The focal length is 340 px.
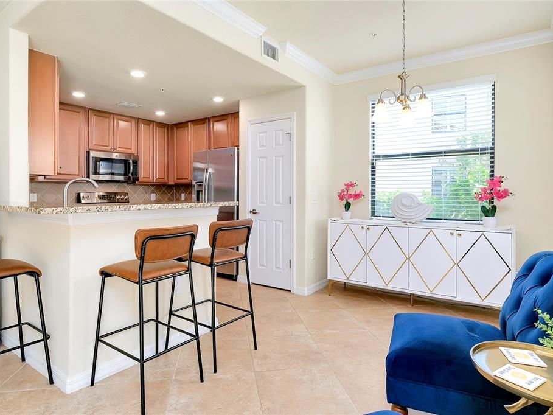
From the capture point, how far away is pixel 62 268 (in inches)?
81.1

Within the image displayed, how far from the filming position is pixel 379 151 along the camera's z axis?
13.5ft

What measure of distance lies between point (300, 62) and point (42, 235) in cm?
296

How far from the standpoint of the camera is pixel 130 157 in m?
5.16

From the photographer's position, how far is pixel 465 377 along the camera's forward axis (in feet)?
4.53

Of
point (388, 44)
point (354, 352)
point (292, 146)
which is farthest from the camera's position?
point (292, 146)

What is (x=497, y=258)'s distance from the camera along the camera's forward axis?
9.89 feet

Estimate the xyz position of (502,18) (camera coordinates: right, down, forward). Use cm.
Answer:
(196, -163, 290)

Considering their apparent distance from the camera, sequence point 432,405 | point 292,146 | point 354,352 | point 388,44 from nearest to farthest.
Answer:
point 432,405 < point 354,352 < point 388,44 < point 292,146

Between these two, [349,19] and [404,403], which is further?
[349,19]

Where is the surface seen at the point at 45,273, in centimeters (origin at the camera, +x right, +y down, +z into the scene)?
(-149, 43, 220)

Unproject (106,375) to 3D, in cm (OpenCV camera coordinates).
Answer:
(-109, 107, 218)

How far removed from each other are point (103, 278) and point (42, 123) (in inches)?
64.0

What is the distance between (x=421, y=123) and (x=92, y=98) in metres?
4.04

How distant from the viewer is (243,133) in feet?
14.7

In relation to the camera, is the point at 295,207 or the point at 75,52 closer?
the point at 75,52

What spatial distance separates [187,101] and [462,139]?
3337mm

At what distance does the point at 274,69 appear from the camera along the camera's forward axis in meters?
3.38

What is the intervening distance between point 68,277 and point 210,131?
12.1ft

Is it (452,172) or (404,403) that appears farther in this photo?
(452,172)

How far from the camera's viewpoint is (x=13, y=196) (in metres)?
2.53

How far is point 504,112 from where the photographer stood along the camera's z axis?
3334mm

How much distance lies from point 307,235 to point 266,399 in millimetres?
2241
